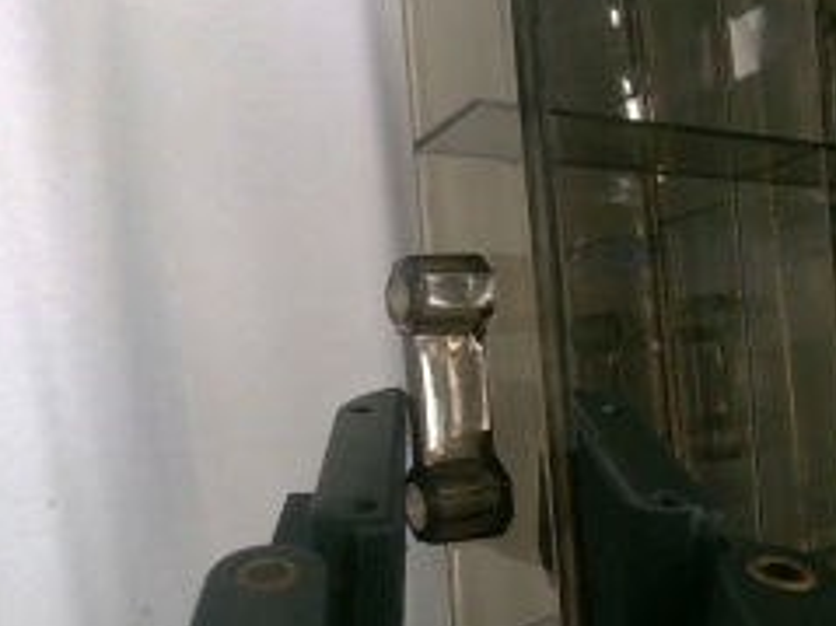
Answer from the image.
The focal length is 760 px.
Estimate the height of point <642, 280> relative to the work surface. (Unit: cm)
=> 3.4 cm
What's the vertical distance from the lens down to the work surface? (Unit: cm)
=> 16.8 cm
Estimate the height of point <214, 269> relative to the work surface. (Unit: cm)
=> 0.0 cm
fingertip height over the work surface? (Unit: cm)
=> 7.0 cm
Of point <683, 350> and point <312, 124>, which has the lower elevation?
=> point <312, 124>
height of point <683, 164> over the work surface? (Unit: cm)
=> 4.3 cm
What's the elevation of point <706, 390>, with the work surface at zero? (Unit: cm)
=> 3.8 cm
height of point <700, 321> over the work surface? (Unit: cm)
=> 3.9 cm
